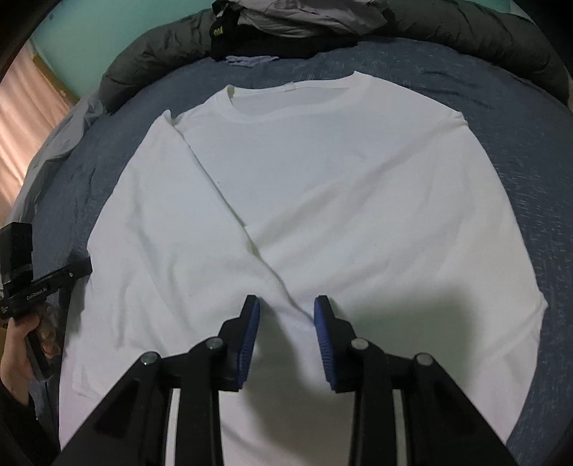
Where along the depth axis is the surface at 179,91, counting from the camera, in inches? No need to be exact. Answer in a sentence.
Along the camera's viewing axis, the surface at 179,91 is 14 inches out.
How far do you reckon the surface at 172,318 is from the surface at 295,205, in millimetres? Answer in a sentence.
The surface at 172,318 and the surface at 295,205 are 105 millimetres apart.
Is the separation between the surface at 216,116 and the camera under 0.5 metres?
Yep
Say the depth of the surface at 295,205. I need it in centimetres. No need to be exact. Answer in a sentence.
The distance between the lens and the surface at 295,205 is 14 centimetres.
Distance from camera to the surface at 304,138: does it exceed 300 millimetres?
Nope
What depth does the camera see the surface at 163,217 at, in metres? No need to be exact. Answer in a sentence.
In this image, the depth of the surface at 163,217 is roughly 0.16 metres.
